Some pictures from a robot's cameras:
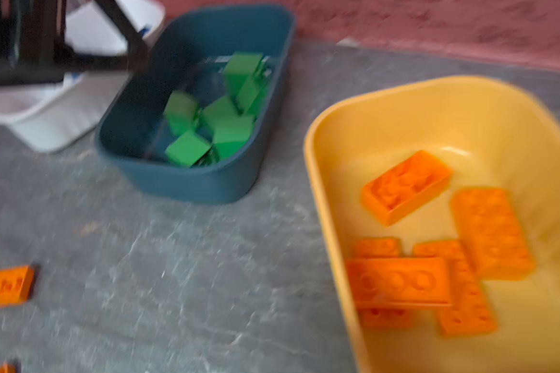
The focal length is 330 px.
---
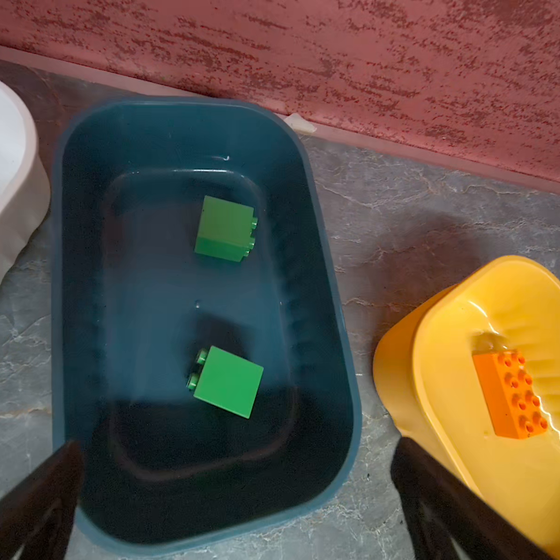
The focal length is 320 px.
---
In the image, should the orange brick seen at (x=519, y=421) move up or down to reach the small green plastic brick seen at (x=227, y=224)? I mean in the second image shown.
up
